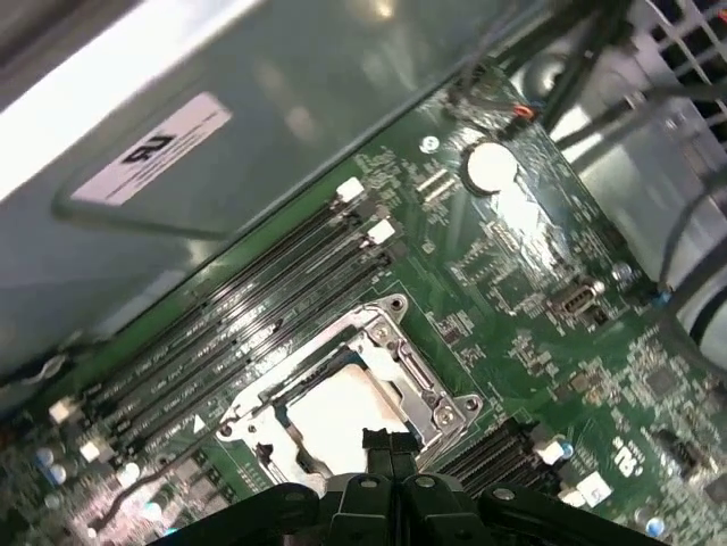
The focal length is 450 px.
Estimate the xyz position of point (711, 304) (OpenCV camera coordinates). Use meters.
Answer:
(0.162, 0.012, 0.206)

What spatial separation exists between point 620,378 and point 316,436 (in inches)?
5.50

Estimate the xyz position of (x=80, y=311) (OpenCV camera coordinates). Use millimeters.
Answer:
(-94, 11, 148)

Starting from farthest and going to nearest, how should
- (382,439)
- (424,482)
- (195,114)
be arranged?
1. (382,439)
2. (424,482)
3. (195,114)

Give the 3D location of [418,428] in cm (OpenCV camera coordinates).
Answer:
(2.4, 6.5, 19.5)

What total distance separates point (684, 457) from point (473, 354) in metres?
0.110

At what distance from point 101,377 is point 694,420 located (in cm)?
27.0

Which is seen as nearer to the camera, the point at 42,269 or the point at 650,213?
the point at 42,269

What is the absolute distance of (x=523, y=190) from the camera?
19.7cm

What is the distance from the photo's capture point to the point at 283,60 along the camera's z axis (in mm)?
87

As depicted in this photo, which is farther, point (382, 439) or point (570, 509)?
point (382, 439)

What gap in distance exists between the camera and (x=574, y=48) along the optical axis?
8.13 inches

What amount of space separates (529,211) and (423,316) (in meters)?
0.066

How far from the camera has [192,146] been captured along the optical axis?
93 millimetres

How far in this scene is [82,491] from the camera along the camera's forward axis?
0.204m

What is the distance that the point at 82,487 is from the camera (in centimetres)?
20.3

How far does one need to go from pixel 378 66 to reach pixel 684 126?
0.544ft

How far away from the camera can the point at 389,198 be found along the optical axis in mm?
197

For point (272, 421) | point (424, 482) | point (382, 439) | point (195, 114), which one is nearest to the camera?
point (195, 114)

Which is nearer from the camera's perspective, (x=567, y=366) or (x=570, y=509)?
(x=570, y=509)

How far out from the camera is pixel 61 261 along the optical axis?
0.100 meters

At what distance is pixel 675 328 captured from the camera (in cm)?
19.2

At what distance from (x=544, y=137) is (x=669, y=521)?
18.6cm
